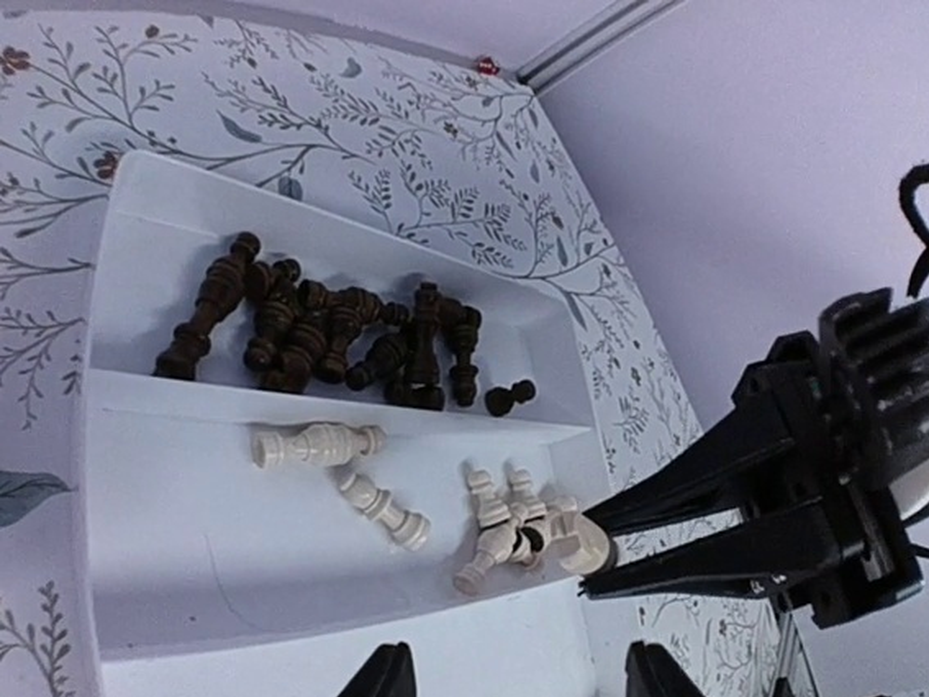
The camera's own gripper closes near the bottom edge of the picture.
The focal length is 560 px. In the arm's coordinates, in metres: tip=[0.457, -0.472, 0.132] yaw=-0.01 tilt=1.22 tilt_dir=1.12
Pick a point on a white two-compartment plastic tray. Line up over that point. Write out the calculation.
White two-compartment plastic tray: at (246, 589)
Spot straight below the gripper: (249, 662)
Offset right in the picture ≈ -0.005 m
Offset up in the picture ≈ 0.026 m
Picture right, in the arm's axes = (cos(yaw), sin(yaw)) = (cos(-0.01), sin(-0.01)) = (1.000, -0.010)
Picture up, in the arm's axes = (-sin(yaw), cos(yaw)) = (0.010, 1.000)
Move = offset right × picture right + offset up × picture up = -0.005 × (1.000, -0.010) + 0.026 × (0.010, 1.000) = (-0.005, 0.026) m
Target = tip + move = (0.457, -0.472) + (-0.005, 0.026) = (0.452, -0.446) m
Length of the move = √((-0.005)² + 0.026²) = 0.026 m
Already lined up (within 0.02 m)? 0.026 ≥ 0.02, so no
